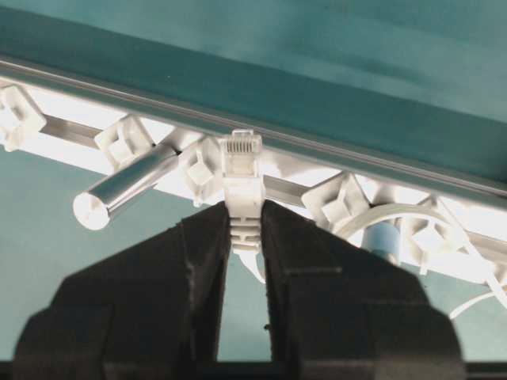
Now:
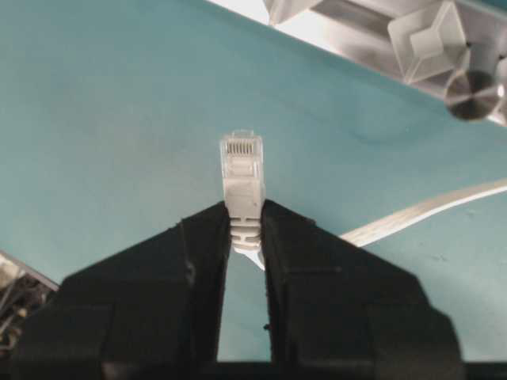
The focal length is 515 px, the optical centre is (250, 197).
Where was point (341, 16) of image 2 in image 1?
[65, 133]
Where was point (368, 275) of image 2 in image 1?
on the gripper
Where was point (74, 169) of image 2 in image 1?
out of view
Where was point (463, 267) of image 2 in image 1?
[235, 308]
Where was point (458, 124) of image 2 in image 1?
hidden
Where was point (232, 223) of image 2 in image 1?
moved
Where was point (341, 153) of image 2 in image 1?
[119, 231]
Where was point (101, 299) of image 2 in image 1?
on the gripper
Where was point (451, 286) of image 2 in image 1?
[232, 325]
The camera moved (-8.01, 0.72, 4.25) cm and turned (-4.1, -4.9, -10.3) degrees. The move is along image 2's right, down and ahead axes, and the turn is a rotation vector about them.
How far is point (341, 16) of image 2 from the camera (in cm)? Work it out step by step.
Same point in image 1: (65, 133)
Lens distortion: small
Without the rotation = (65, 133) rotated by (4.1, 4.9, 10.3) degrees = (128, 70)
Shift in x = 128 - 341 = -213 px
Pixels from centre = 128 - 250 = -122 px
Depth = (focal length · move right - pixels from centre · move ahead) / shift = (515 · (-8.01) - (-122) · 4.25) / (-213) = (-4125.15 - (-518.5)) / (-213) = -3606.65 / (-213) = 16.9 cm
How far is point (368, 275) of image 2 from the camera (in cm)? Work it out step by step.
Same point in image 1: it moves with the camera, so can't triangulate
Depth ≈ 9.0 cm
